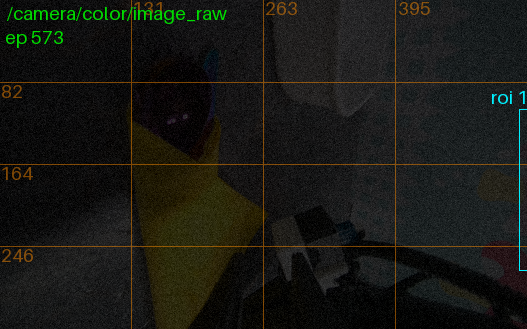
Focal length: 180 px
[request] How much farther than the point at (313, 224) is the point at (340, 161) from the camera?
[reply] Depth difference is 28.2 centimeters.
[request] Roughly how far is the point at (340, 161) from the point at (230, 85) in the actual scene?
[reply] About 33.9 centimeters apart.
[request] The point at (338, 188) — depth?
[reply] Its depth is about 44.7 centimeters.
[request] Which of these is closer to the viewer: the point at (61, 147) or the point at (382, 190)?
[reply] Pretty sure it's the point at (61, 147).
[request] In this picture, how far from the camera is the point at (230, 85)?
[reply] The depth is 14.0 centimeters.
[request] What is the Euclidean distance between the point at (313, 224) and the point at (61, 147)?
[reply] That's roughly 14.1 centimeters.
